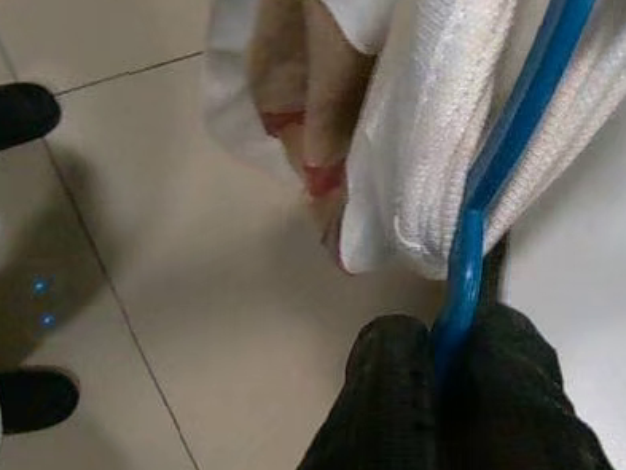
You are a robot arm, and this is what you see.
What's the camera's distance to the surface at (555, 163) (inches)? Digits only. 4.0
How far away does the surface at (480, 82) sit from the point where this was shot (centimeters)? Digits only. 8.8
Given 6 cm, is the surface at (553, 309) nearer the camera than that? no
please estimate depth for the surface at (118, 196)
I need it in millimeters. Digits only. 790
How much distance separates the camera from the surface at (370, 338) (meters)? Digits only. 0.081
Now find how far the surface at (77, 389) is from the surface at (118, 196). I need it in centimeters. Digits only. 22.4
